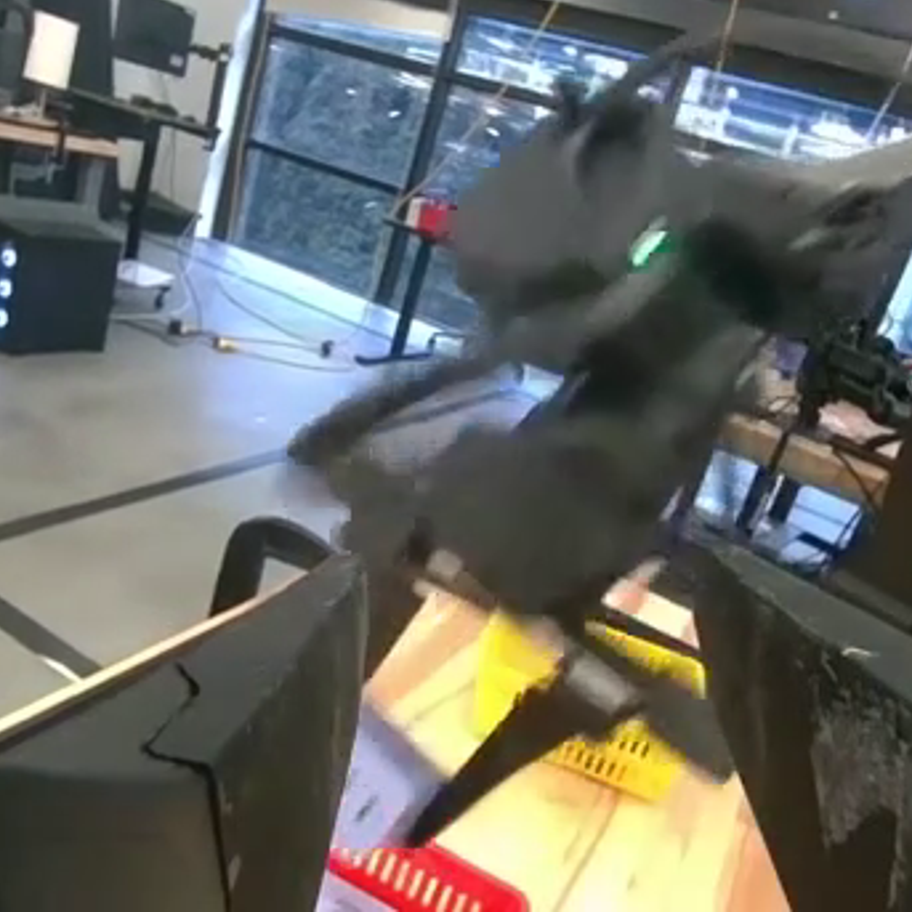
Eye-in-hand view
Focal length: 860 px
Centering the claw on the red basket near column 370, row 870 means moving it 0.052 m to the left and 0.257 m down.
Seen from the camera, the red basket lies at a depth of 0.384 m.
